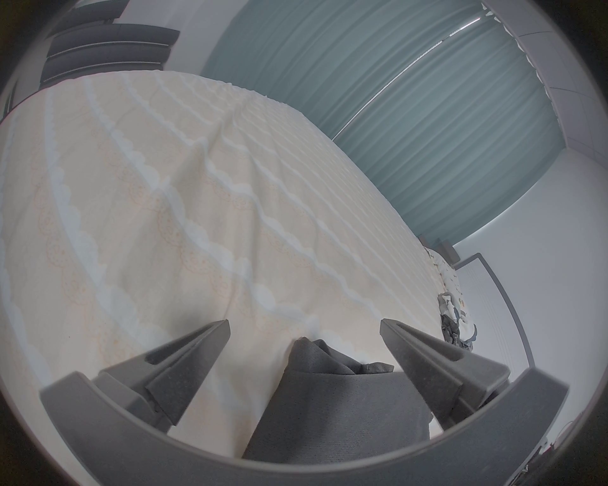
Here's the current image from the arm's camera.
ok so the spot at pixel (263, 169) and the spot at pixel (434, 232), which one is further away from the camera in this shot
the spot at pixel (434, 232)

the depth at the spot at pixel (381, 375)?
11.2 centimeters

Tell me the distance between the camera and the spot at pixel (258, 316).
11.4 centimeters

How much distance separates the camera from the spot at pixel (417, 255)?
79.0 centimeters

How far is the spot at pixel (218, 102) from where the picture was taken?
25.7 centimeters

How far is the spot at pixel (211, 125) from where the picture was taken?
19.5 centimeters

